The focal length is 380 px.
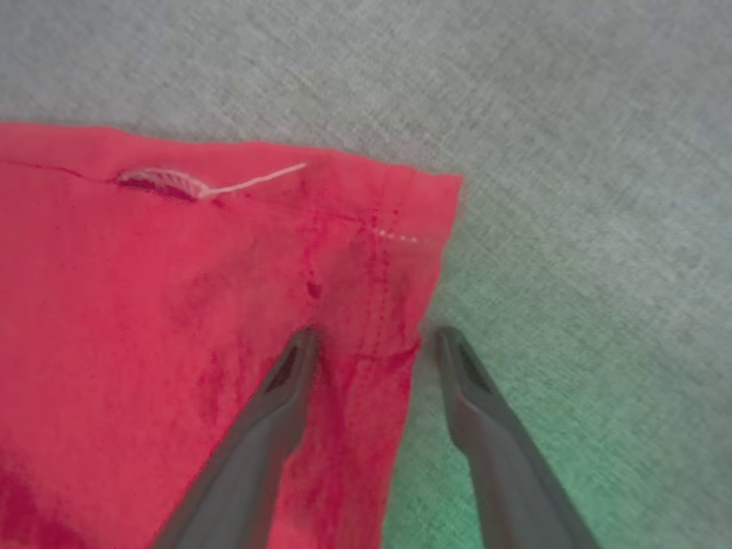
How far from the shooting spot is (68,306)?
97mm

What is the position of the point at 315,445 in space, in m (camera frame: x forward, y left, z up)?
(0.096, 0.013, -0.044)

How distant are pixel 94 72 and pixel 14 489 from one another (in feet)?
0.381

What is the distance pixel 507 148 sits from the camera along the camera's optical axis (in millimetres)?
98

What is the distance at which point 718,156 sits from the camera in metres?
0.098

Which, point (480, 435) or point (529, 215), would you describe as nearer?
point (480, 435)

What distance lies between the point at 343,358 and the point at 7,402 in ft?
0.297

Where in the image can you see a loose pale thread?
[246,182]

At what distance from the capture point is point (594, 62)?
0.323 feet

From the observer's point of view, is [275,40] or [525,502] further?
[275,40]

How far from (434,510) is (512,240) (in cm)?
7.2

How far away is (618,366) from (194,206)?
0.116 metres

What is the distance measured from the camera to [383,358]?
96 millimetres

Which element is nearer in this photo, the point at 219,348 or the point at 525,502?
the point at 525,502

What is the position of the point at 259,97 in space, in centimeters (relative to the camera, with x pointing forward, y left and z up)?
(9.9, 2.8, 4.7)

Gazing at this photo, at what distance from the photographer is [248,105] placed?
0.326ft

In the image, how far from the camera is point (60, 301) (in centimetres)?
9.7

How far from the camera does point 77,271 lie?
0.317 feet
